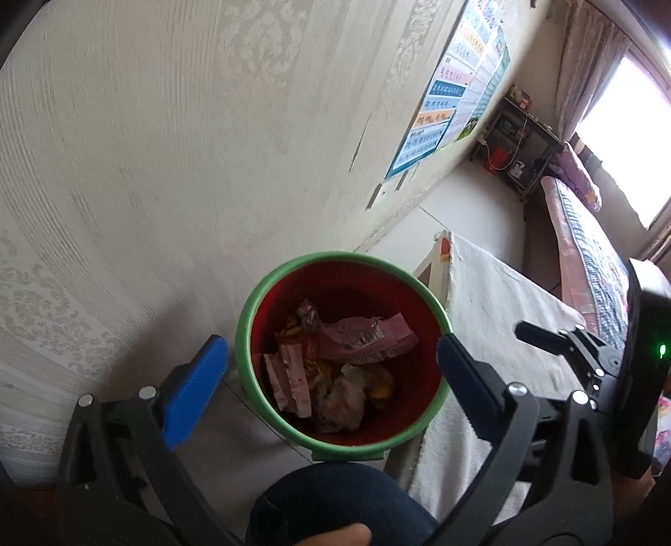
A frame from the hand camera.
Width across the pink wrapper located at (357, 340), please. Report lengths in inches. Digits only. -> 2.5
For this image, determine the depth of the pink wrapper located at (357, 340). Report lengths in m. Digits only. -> 0.337
